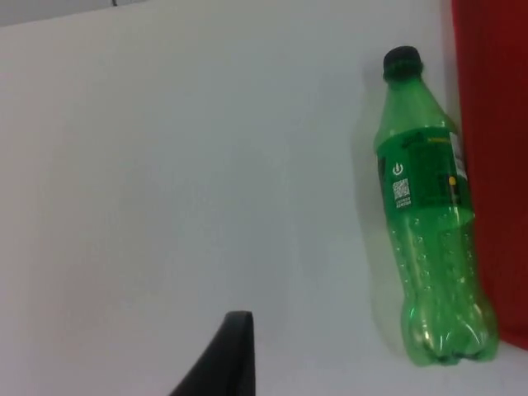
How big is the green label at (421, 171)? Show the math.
Physical size ≈ 5.7 cm
Edges: (380, 177), (463, 165)
Size in the image = √((463 − 380)² + (177 − 165)²) = 84 px
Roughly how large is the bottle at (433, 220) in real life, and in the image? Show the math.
Physical size ≈ 24.2 cm
Edges: (408, 47), (454, 364)
Size in the image = √((454 − 408)² + (364 − 47)²) = 320 px
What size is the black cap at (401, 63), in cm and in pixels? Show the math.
Physical size ≈ 2.9 cm
Edges: (384, 63), (421, 63)
Size in the image = 421 − 384 = 37 px
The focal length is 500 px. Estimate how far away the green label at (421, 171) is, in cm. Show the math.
Distance from the camera = focal length × physical size ÷ size in the image = 500 × 5.7 ÷ 84 = 33.9 cm
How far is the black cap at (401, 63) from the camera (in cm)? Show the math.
Distance from the camera = focal length × physical size ÷ size in the image = 500 × 2.9 ÷ 37 = 39.2 cm
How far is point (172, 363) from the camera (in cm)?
36.8
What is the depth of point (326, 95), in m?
0.439
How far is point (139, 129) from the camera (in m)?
0.439
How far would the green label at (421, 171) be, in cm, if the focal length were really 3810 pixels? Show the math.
Distance from the camera = focal length × physical size ÷ size in the image = 3810 × 5.7 ÷ 84 = 258.5 cm
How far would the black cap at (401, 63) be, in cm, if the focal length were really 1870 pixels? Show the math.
Distance from the camera = focal length × physical size ÷ size in the image = 1870 × 2.9 ÷ 37 = 146.6 cm
